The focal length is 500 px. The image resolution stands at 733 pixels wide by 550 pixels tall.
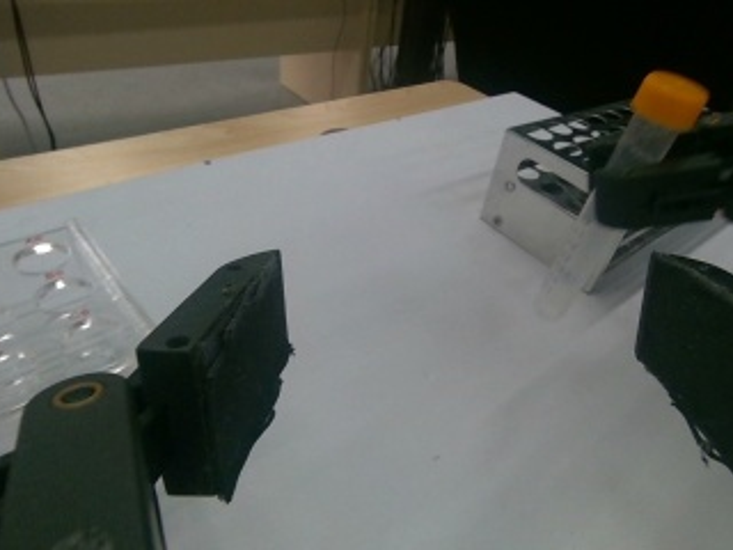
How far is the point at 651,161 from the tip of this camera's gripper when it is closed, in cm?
10.4

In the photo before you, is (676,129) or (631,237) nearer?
(676,129)

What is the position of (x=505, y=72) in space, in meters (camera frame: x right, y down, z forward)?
(0.380, -0.554, 1.326)

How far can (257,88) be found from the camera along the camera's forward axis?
7.406 ft

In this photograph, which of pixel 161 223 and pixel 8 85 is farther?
pixel 8 85

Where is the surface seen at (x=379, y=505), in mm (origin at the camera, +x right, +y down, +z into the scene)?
(6, 94, 204)

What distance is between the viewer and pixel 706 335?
7.6cm

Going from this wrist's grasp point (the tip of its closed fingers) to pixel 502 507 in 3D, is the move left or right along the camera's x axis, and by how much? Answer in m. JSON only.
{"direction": "right", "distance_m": 0.038}

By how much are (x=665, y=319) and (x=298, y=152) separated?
0.371 meters

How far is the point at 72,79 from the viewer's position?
2106mm

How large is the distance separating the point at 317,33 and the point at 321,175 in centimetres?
142.7

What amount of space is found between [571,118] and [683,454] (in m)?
0.244

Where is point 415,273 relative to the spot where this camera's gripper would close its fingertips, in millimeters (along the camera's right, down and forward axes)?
(12, -3, 209)

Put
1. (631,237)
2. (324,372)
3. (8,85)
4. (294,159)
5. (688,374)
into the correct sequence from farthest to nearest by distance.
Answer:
(8,85) > (294,159) > (631,237) > (324,372) > (688,374)

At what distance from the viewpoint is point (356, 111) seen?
55.3 centimetres

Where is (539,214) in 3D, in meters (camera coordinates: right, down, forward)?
(0.118, -0.042, 0.330)

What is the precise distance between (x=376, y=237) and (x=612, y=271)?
171mm

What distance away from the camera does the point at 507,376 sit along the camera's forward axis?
0.855 feet

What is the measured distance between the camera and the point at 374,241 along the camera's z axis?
340mm

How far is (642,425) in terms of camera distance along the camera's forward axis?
0.800 feet

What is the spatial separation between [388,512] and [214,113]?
2050 millimetres

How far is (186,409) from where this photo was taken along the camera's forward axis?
6.8 centimetres

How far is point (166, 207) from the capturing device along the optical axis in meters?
0.343

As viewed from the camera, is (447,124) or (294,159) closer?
(294,159)

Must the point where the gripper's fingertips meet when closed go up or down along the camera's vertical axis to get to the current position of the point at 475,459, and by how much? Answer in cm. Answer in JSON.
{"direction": "down", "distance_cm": 8.2}

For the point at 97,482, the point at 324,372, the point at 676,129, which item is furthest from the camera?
the point at 324,372

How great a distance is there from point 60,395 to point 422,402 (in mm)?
197
